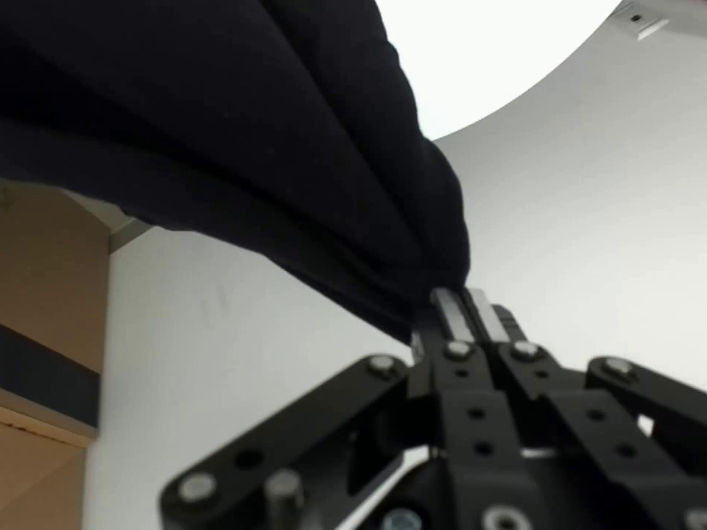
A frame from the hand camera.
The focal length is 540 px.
**Question:** Looking at this photo, what's the depth of the surface at (x=627, y=48)?
**Answer:** 1126 mm.

**Question:** For this image, is the surface at (x=513, y=122) less than 700 mm away from the camera? Answer yes or no.
**Answer:** No

**Question:** Which has more distance from the camera: the surface at (x=517, y=508) or the surface at (x=545, y=231)?
**Answer:** The surface at (x=545, y=231) is further away.

**Question:** Say the depth of the surface at (x=368, y=386).
**Answer:** Estimated at 113 mm.

**Question:** What's the camera depth reading for the surface at (x=655, y=110)?
**Answer:** Roughly 1026 mm.

**Question:** For this image, determine the depth of the surface at (x=647, y=449).
**Answer:** 90 mm.

**Question:** Estimate the real-world distance between the surface at (x=655, y=110) and the surface at (x=627, y=48).
**Answer:** About 187 mm apart.

